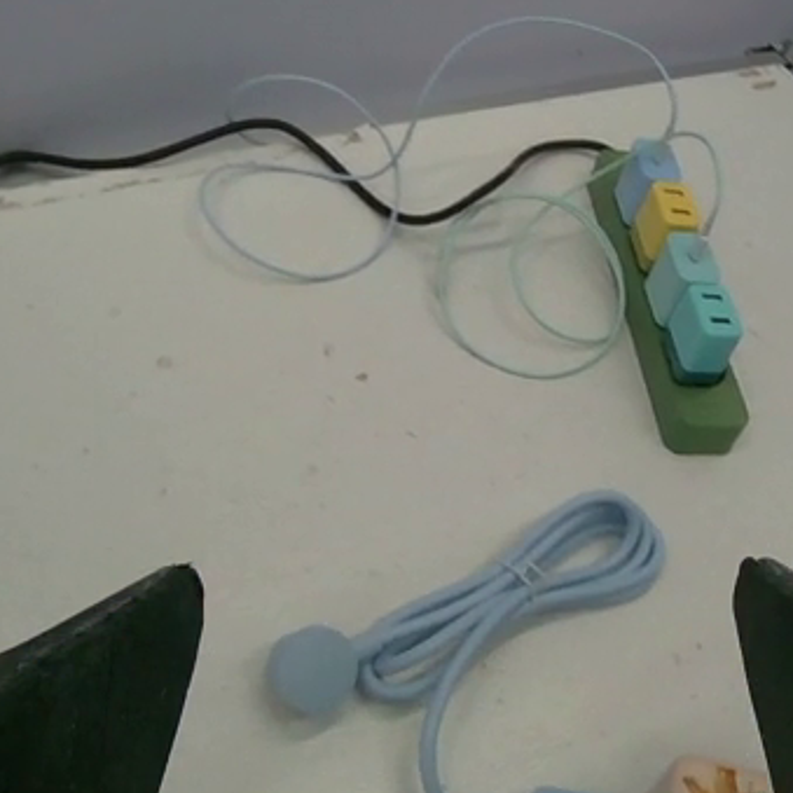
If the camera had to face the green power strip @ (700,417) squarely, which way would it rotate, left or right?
Right
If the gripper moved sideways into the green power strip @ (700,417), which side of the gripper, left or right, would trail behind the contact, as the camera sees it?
Left
